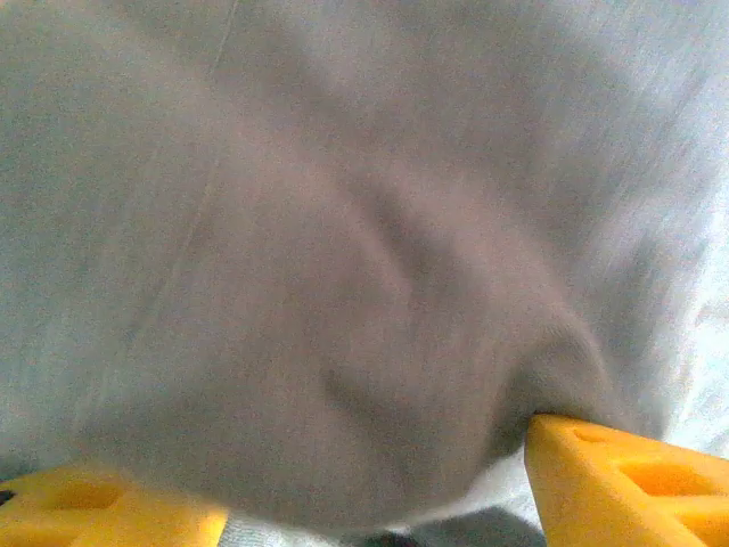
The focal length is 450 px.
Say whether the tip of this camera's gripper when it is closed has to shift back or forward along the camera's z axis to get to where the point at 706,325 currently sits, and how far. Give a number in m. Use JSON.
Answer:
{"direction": "forward", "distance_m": 0.018}

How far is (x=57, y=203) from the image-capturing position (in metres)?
0.068

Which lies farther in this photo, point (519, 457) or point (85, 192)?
point (519, 457)

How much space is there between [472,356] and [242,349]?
42mm

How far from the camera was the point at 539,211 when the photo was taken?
0.097 meters

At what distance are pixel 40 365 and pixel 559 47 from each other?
0.366 feet

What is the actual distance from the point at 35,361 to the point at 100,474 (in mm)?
21

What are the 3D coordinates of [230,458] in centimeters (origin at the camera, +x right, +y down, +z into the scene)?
(-2.3, 3.0, 7.2)

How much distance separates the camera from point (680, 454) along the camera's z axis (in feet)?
0.235

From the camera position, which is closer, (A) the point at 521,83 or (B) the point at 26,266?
(B) the point at 26,266

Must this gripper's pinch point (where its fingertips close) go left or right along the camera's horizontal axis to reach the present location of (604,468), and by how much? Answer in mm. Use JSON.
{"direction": "right", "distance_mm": 35}

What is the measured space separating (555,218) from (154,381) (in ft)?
0.279

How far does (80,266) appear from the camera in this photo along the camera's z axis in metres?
0.069

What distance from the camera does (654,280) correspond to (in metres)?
0.104

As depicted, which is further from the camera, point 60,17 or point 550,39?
point 550,39

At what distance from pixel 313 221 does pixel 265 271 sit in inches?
0.47

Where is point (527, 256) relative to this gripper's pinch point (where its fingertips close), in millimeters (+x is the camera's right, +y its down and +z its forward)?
(32, -38, 1)

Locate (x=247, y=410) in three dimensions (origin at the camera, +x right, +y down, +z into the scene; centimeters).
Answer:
(-2.0, 2.2, 7.2)

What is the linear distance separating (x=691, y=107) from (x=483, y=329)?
72 mm

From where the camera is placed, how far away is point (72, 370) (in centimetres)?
6.8

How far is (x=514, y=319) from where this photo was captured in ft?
0.286

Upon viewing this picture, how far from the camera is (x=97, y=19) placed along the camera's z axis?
70 mm

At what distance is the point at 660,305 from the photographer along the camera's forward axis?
0.105 meters

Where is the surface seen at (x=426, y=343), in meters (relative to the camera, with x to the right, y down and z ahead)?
(0.011, 0.013, 0.082)

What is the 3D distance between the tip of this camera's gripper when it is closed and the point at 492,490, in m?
0.029
